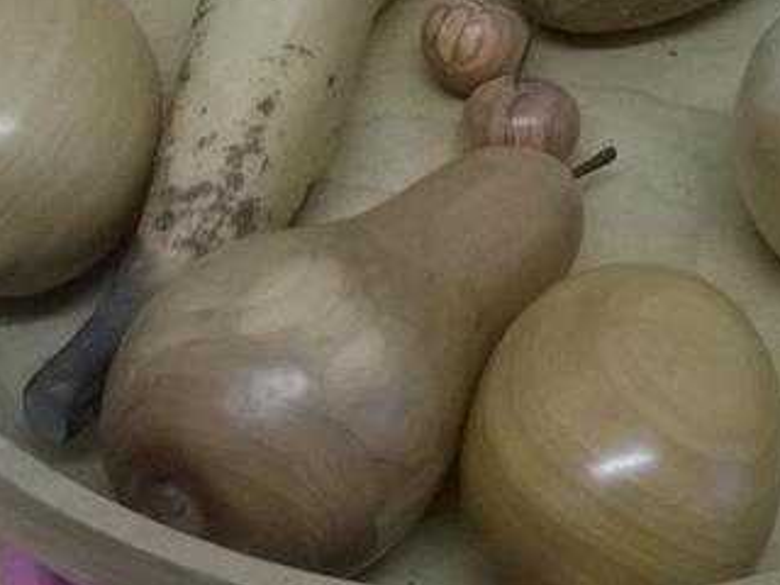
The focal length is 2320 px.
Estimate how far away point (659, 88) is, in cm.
62.1
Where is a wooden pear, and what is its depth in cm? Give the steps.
Pixel: (335, 361)
Edge pixels: (135, 508), (574, 176)
Apparent size = sqrt((574 - 135)^2 + (508 - 176)^2) = 550 px
Real size: about 11.1 cm
Distance from the camera = focal length * real size / apparent size = 2320 * 11.1 / 550 = 46.8 cm
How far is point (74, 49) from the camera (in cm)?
52.3
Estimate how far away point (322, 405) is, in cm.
45.6
